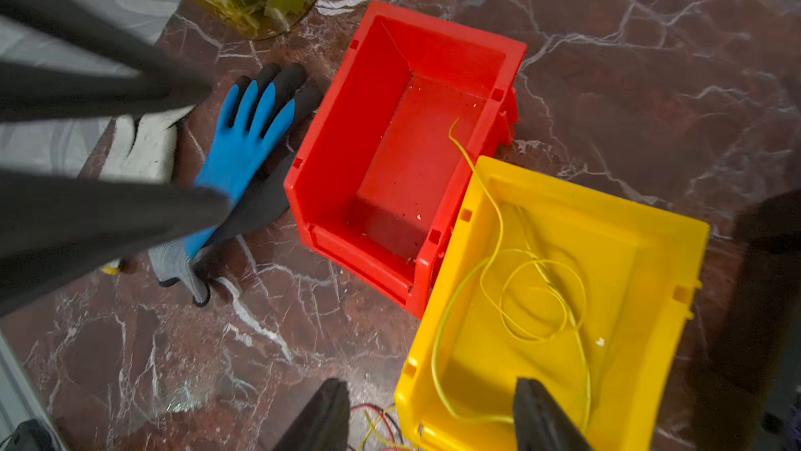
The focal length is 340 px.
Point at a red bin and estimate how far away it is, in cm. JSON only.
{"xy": [377, 177], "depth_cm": 30.8}
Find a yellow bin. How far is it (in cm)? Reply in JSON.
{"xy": [632, 247], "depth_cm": 24.1}
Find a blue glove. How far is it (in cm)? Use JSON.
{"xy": [245, 141], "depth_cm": 33.0}
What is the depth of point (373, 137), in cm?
30.1
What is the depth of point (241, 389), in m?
0.31
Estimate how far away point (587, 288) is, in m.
0.24
